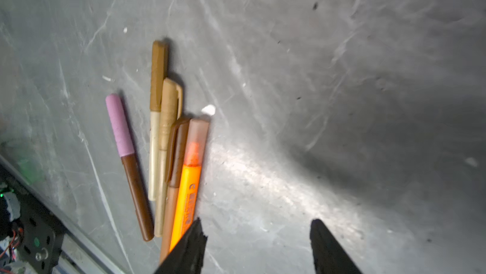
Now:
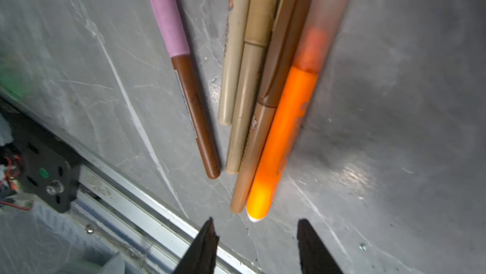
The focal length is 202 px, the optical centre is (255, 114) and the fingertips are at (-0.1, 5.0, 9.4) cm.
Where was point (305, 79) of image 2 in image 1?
[190, 170]
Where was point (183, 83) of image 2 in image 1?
[127, 173]
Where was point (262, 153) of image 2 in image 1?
[173, 220]
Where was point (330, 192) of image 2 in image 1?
[223, 249]
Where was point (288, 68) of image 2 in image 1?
[181, 164]
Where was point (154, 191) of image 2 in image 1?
[113, 254]
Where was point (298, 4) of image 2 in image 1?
[180, 129]
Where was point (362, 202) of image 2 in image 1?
[243, 255]
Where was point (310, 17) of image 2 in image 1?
[189, 136]
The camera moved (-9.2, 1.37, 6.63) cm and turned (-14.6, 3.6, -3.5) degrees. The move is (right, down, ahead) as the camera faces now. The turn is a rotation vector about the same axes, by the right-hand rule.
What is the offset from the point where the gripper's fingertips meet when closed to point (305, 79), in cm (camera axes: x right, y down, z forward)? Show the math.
In image 1: (190, 170)
Lens distortion: small
With the camera's turn undone = (190, 170) rotated by (14.6, -3.6, 3.5) degrees = (176, 113)
Parallax in x = 176 − 305 = -129 px
Pixels from centre = 176 − 255 = -79 px
Depth = (focal length × move right − pixels from centre × move ahead) / parallax = (202 × (-9.2) − (-79) × 6.63) / (-129) = (-1858.4 − (-523.77)) / (-129) = -1334.63 / (-129) = 10.3 cm
Right of the camera = (x − centre x) × depth / focal length = (305 − 255) × 10.3 / 202 = 2.5 cm
Down from the camera = (y − centre y) × depth / focal length = (79 − 114) × 10.3 / 202 = -1.8 cm
Offset = (right, down, depth) − fingertips = (2.5, -1.8, 10.3) − (-0.1, 5.0, 9.4) = (2.6, -6.8, 0.9) cm
Between the fingers? no
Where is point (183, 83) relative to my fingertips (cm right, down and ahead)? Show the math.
In image 1: (127, 173)
Lens distortion: small
With the camera's turn undone = (127, 173) rotated by (14.6, -3.6, 3.5) degrees = (112, 113)
Parallax in x = 112 − 183 = -71 px
Pixels from centre = 112 − 255 = -143 px
Depth = (focal length × move right − pixels from centre × move ahead) / parallax = (202 × (-9.2) − (-143) × 6.63) / (-71) = (-1858.4 − (-948.09)) / (-71) = -910.31 / (-71) = 12.8 cm
Right of the camera ≈ -4.6 cm
Down from the camera ≈ -1.8 cm
Offset = (right, down, depth) − fingertips = (-4.6, -1.8, 12.8) − (-0.1, 5.0, 9.4) = (-4.5, -6.8, 3.4) cm
Between the fingers? no
